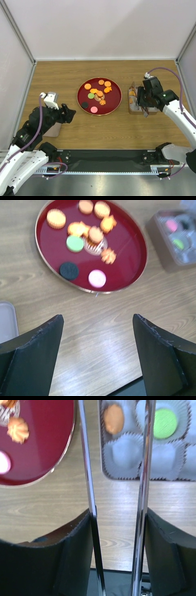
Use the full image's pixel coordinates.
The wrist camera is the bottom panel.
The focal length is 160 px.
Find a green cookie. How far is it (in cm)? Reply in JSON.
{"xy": [165, 423], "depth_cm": 24.8}
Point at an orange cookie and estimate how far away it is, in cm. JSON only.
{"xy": [113, 418], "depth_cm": 24.5}
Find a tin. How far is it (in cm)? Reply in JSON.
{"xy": [165, 479], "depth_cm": 25.6}
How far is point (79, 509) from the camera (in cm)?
34.0
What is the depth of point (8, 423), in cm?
29.7
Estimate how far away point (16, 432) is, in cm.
29.8
